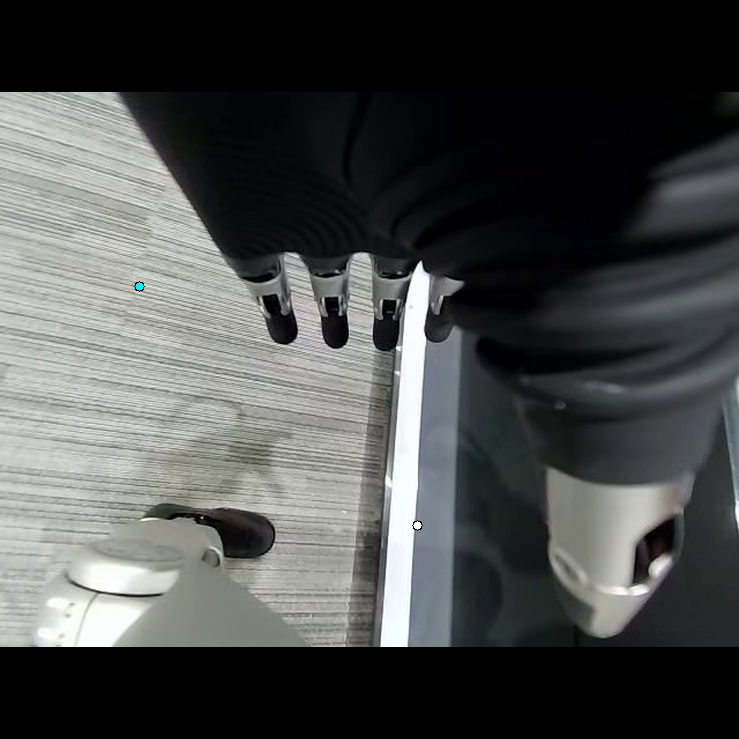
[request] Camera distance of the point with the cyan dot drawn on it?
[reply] 59.3 cm.
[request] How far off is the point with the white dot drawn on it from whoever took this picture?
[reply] 51.7 cm.
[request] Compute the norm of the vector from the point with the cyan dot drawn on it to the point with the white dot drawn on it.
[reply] 58.2 cm.
